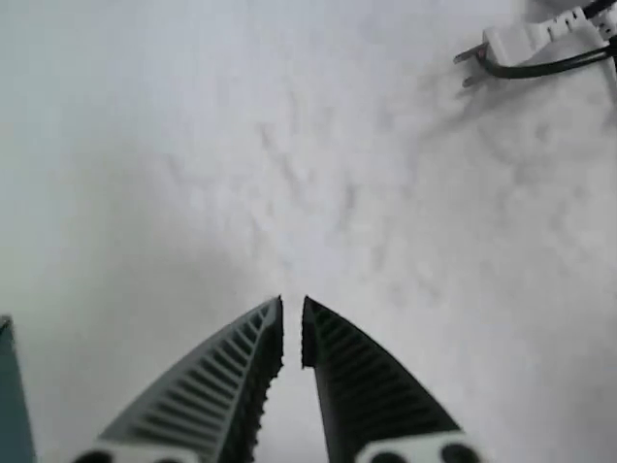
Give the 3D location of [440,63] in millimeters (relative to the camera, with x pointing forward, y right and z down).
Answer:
(208, 63, -80)

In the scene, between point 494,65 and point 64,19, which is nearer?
point 494,65

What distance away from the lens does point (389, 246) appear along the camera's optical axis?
20.1 centimetres

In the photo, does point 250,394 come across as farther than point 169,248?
No

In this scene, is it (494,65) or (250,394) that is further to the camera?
(494,65)

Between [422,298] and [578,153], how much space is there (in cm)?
9.1

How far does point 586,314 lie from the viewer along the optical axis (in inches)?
7.06

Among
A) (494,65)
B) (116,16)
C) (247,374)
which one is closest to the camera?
(247,374)

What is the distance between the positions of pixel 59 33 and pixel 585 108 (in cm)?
28.5

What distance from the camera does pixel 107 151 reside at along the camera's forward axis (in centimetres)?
24.1

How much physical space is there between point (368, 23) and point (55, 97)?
181 mm

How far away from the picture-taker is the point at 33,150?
252 millimetres

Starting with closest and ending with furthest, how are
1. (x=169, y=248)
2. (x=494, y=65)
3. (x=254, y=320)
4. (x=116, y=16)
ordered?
(x=254, y=320), (x=494, y=65), (x=169, y=248), (x=116, y=16)

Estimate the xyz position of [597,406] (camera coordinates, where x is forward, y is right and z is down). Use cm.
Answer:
(17.3, 11.4, 6.9)

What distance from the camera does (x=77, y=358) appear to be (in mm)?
227

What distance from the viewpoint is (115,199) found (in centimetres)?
23.6

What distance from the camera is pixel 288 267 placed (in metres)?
0.209

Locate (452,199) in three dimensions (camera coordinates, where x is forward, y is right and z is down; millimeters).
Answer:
(198, 65, -14)

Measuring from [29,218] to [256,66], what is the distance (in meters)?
0.152

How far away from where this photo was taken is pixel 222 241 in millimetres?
219

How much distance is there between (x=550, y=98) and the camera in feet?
0.640

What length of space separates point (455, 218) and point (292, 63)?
0.113 meters

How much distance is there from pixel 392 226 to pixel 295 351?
0.073 meters
